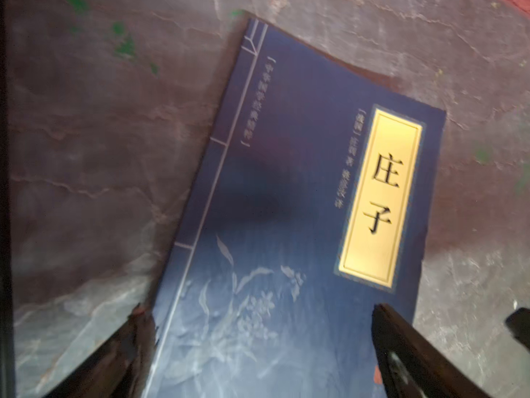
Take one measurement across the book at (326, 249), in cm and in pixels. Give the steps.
Real size ≈ 13.2 cm
Edges: (187, 202), (418, 281)
Size in the image = sqrt((418 - 187)^2 + (281 - 202)^2) = 244 px
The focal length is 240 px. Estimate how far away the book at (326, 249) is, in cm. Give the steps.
Distance = focal length * real size / size in the image = 240 * 13.2 / 244 = 13.0 cm
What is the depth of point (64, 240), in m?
0.10
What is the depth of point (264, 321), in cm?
12.3
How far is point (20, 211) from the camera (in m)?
0.10
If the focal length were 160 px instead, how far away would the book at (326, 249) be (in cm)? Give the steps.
Distance = focal length * real size / size in the image = 160 * 13.2 / 244 = 8.7 cm
